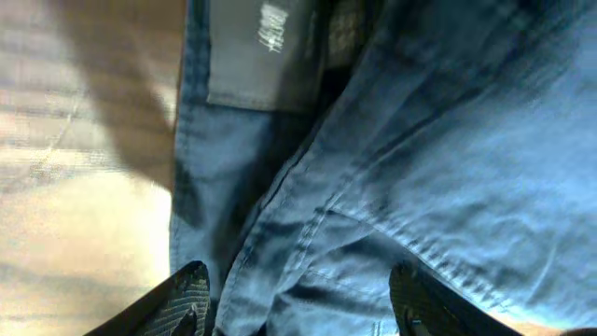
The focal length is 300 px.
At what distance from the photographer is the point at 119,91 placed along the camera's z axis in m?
0.081

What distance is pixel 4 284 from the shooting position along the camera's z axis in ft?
0.350

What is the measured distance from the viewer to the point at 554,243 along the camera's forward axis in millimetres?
125

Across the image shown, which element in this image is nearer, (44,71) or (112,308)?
(44,71)

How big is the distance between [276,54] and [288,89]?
0.010 metres

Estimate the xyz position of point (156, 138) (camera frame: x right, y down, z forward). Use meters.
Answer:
(-0.044, -0.009, 0.091)

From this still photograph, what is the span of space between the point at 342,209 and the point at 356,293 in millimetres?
46

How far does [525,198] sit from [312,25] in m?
0.101

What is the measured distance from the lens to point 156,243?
11.4 cm

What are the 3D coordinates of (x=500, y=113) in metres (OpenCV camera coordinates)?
(0.062, -0.017, 0.093)

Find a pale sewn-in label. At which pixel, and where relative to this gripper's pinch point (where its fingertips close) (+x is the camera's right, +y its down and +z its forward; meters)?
[256,56], offset (-0.011, -0.064, -0.014)

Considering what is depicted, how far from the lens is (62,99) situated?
7.9 centimetres

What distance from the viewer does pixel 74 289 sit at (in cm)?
11.7

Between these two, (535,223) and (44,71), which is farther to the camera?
(535,223)

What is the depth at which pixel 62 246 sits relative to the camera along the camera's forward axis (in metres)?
0.104

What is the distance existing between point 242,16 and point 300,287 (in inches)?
3.81

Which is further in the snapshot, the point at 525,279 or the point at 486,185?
the point at 525,279

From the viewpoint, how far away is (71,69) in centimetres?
7.6
